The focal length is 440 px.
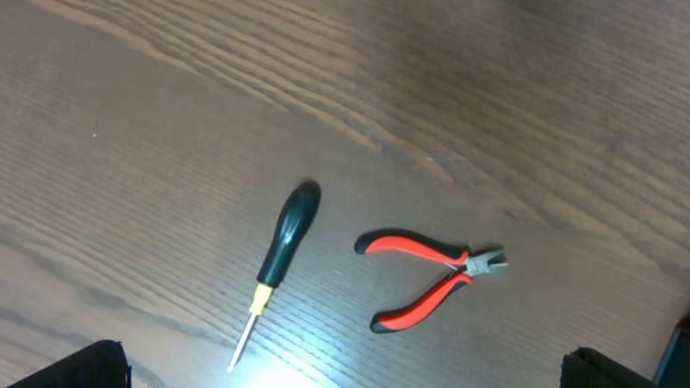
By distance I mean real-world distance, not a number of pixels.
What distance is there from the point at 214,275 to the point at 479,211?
209 millimetres

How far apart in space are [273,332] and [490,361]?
0.165 meters

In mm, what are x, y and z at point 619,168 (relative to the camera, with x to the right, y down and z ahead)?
(202, -19, 323)

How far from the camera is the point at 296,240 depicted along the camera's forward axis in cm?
33.0

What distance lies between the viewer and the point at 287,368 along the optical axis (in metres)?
0.335

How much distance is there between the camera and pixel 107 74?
0.365m

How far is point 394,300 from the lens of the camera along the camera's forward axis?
33.1cm

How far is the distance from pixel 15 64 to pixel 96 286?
19.9 centimetres

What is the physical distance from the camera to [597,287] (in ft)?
1.046

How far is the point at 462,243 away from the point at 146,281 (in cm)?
24.9

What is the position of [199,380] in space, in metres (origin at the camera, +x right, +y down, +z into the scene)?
(-0.114, 0.147, 0.341)

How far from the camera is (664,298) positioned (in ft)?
1.030

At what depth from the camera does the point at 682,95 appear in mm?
323

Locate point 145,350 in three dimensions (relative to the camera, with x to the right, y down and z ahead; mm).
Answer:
(-159, 125, 346)

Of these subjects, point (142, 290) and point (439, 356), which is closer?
point (439, 356)

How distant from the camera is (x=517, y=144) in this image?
13.04 inches

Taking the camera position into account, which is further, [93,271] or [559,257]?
[93,271]

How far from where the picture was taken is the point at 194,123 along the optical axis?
13.99 inches

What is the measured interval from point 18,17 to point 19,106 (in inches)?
3.01

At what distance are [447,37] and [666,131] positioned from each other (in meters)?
0.174
